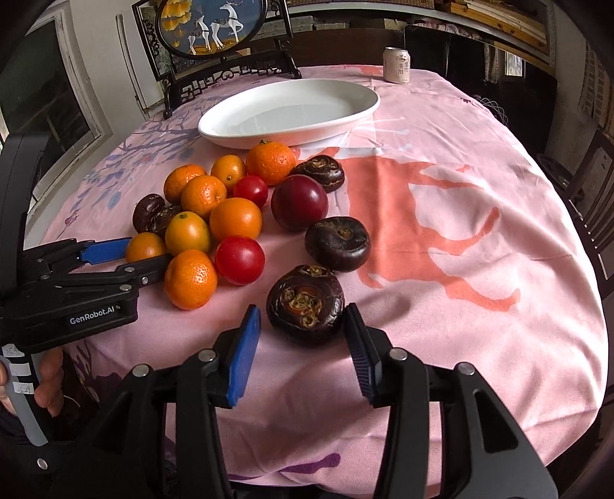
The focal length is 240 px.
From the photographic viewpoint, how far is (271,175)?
0.625 ft

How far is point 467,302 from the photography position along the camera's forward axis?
112 millimetres

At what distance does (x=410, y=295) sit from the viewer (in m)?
0.123

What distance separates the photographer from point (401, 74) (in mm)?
390

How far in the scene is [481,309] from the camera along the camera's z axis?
0.352ft

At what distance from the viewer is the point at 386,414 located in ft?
0.268

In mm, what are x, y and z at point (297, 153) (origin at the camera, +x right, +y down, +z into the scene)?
(-6, -103, 237)

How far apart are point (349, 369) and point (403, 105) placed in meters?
0.378

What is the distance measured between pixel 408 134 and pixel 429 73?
1.788 ft

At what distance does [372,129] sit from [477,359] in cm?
26.5

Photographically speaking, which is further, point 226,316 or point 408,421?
point 226,316

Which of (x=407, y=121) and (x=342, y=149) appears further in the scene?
(x=407, y=121)

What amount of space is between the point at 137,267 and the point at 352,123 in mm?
237

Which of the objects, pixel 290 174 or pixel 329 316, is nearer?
pixel 329 316

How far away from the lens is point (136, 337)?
12.5 cm

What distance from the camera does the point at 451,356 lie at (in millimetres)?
94

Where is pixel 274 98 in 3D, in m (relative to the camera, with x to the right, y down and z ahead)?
(-0.050, -0.267, 0.350)

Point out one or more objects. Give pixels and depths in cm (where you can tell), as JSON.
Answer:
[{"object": "framed deer screen", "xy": [211, 27]}, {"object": "dark red plum", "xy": [299, 203], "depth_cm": 15.1}]
